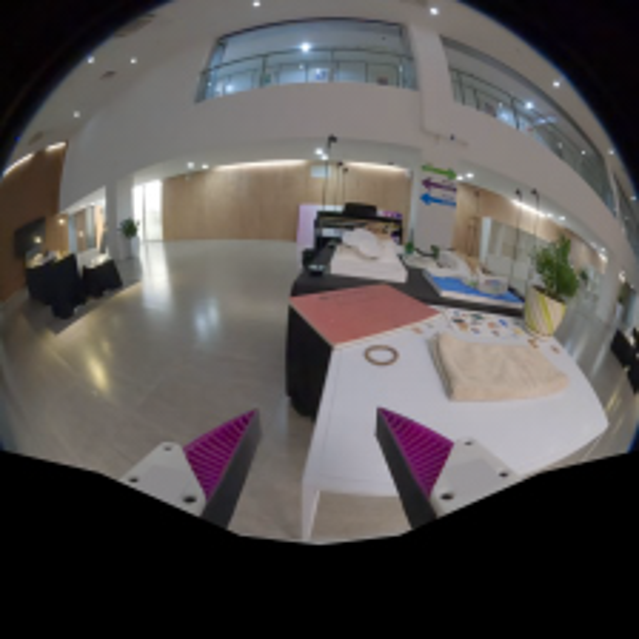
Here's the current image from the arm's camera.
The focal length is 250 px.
- Looking at this photo, what's the depth of point (509, 389) (metres)? Tell me briefly.
- From the lens, point (509, 389) is about 0.4 meters away.
- From the camera's point of view, is point (466, 420) or point (249, 124) farther away? Use a full sentence.
- Looking at point (249, 124) and point (466, 420), the one further back is point (249, 124).
- Which is further into the scene, the point seen at (429, 417) or the cream towel seen at (489, 360)? Use a full sentence.
- Looking at the point seen at (429, 417) and the cream towel seen at (489, 360), the one further back is the cream towel.
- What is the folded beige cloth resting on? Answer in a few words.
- a white table
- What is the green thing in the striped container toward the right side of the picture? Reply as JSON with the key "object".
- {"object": "potted plant"}
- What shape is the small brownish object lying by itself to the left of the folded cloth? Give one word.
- ring
